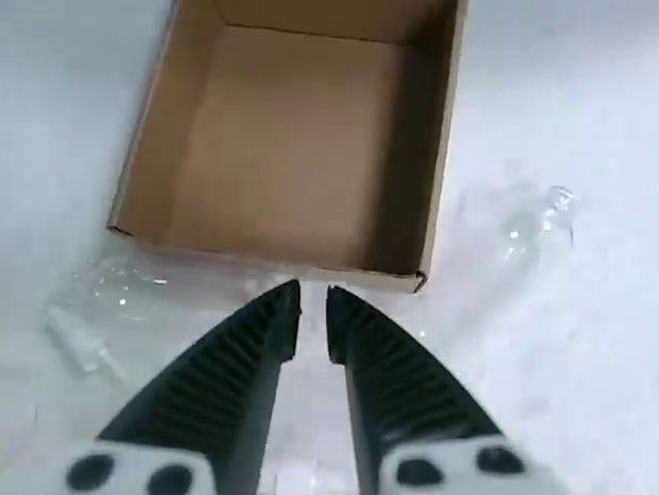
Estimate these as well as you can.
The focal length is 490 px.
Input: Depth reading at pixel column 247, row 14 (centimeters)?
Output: Estimated at 31.8 cm.
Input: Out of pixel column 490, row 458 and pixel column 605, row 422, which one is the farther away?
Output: The more distant is pixel column 605, row 422.
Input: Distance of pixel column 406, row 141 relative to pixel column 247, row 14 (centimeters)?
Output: About 13.2 cm, straight-line.
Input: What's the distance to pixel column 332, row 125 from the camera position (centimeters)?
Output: 30.1 cm.
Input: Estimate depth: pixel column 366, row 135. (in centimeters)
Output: About 29.8 cm from the camera.
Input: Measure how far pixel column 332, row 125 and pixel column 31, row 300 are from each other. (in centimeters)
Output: 20.0 cm or so.
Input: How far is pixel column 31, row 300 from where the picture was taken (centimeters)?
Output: 28.1 cm, roughly.
